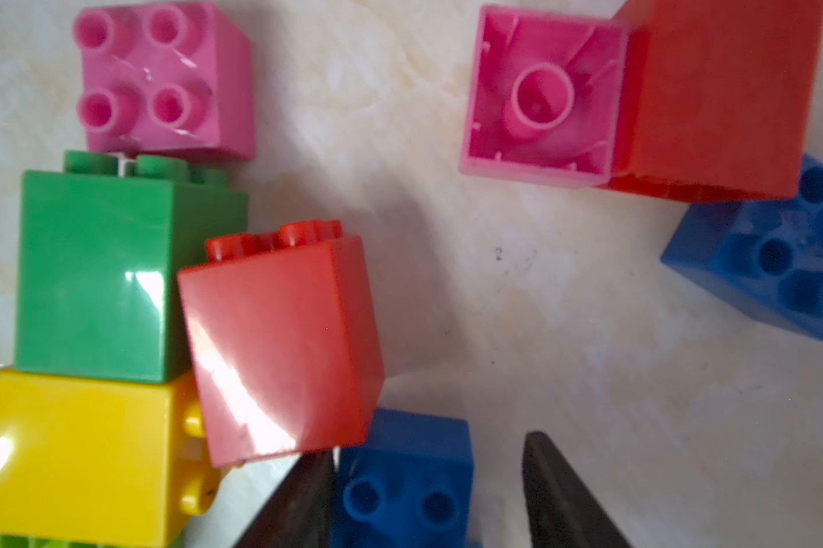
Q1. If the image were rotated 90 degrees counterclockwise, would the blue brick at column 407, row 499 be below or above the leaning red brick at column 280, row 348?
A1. above

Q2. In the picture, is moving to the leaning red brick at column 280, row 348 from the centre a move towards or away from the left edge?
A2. towards

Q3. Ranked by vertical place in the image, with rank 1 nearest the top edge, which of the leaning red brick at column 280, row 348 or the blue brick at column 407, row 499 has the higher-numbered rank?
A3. the blue brick

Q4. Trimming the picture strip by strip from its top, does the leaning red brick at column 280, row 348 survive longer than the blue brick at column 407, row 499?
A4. no

